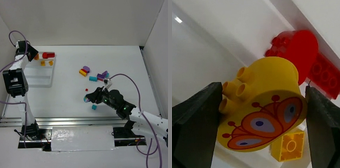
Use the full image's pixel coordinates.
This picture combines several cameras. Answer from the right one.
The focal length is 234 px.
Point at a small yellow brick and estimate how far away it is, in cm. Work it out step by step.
Pixel: (288, 146)
Edges: (274, 157), (304, 139)
Apparent size = √((304 − 274)² + (157 − 139)²) = 35 px
True size ≈ 4.1 cm
Depth = focal length × true size / apparent size = 234 × 4.1 / 35 = 27.4 cm
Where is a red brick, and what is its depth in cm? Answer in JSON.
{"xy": [327, 77], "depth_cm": 28.0}
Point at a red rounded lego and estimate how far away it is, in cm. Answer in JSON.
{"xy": [296, 47], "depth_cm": 23.9}
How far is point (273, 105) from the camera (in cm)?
12.8
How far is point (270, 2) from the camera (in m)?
0.254
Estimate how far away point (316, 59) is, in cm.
26.5
